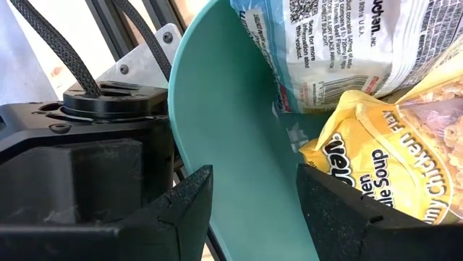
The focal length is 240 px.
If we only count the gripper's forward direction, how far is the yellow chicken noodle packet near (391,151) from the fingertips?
2.1 cm

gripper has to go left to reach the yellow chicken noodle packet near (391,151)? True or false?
false

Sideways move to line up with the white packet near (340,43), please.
3.3 cm to the right

